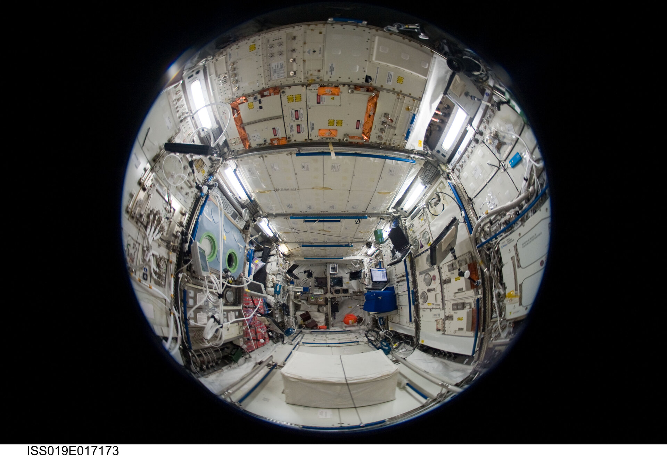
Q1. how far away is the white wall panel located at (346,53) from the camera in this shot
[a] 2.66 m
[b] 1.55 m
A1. b

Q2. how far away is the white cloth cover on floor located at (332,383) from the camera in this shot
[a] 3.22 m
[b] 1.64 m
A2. b

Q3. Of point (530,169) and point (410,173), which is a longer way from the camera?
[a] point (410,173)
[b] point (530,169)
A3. a

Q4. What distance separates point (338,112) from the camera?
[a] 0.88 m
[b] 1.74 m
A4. b

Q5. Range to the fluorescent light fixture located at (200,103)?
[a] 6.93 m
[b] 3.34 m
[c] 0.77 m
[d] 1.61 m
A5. d

